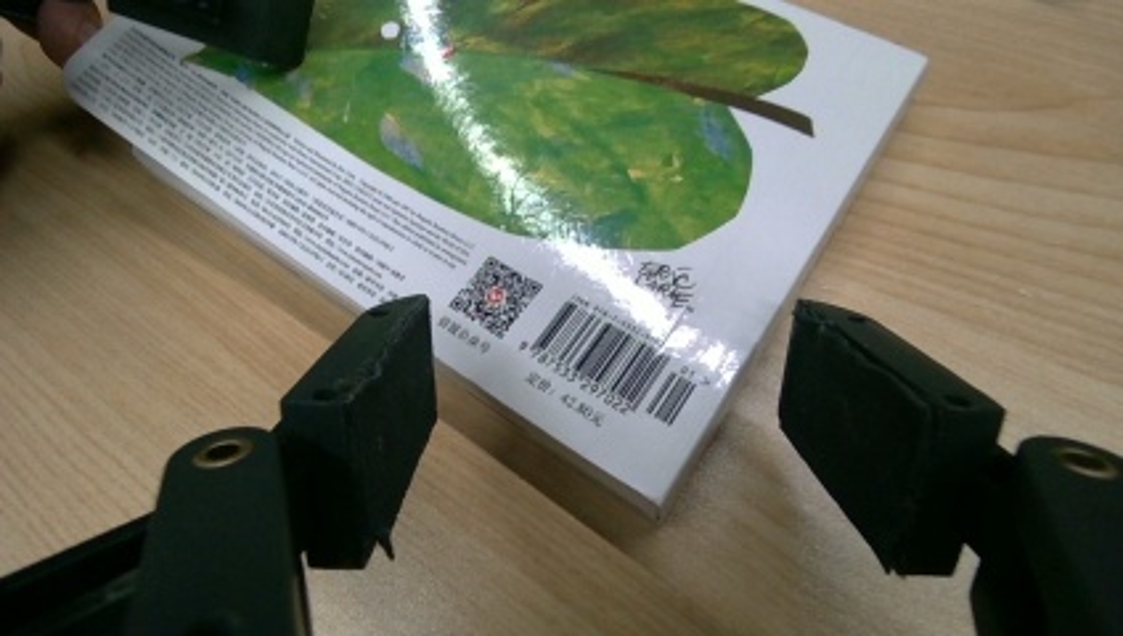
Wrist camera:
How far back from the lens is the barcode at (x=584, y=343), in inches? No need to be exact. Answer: 5in
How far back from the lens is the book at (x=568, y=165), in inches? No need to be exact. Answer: 5in
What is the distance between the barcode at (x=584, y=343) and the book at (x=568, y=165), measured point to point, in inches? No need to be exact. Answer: 2in
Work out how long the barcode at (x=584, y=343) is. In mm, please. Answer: 23mm
